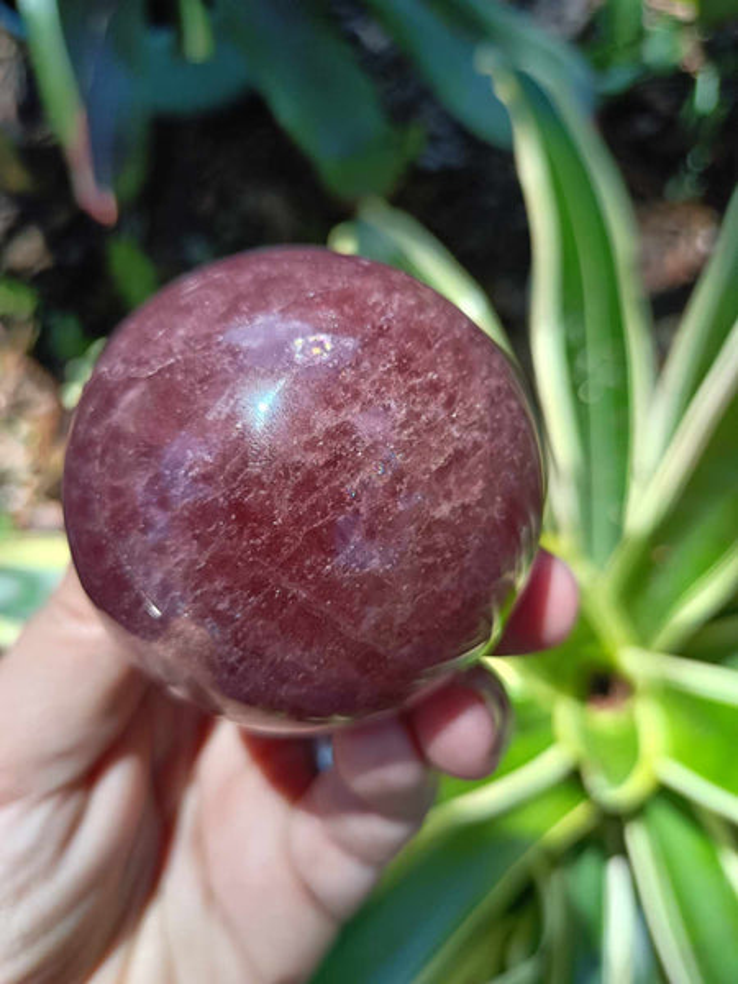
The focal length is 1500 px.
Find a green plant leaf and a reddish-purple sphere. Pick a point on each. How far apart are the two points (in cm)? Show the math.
Green plant leaf: pixel (581, 310), depth ≈ 36.5 cm
Reddish-purple sphere: pixel (300, 487), depth ≈ 23.0 cm
Gap across the image ≈ 7.6 cm
Depth gap = 36.5 - 23.0 = 13.5 cm
Straight-line distance = √(gap across the image² + depth gap²) = √(7.6² + 13.5²) = 15.5 cm
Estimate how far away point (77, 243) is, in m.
0.46
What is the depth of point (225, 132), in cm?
44.9
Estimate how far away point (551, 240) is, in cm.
36.1
